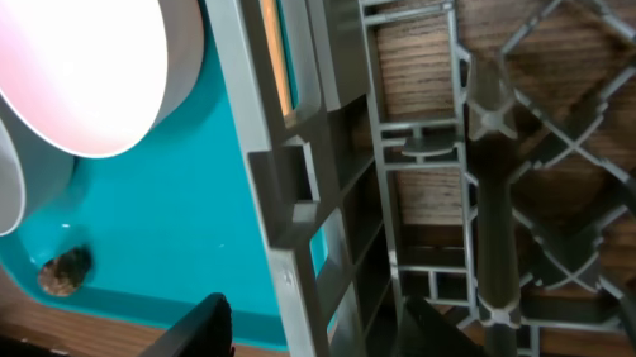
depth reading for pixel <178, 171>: 26 cm
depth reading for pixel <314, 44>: 14 cm
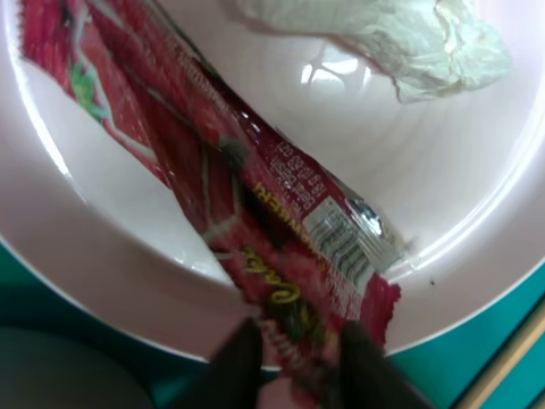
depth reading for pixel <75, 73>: 10 cm
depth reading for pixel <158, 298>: 12 cm
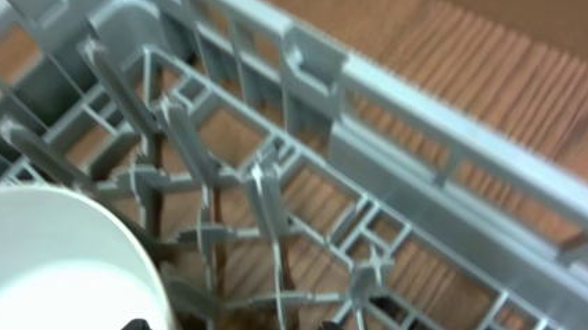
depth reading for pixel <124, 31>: 27 cm
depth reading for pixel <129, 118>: 25 cm
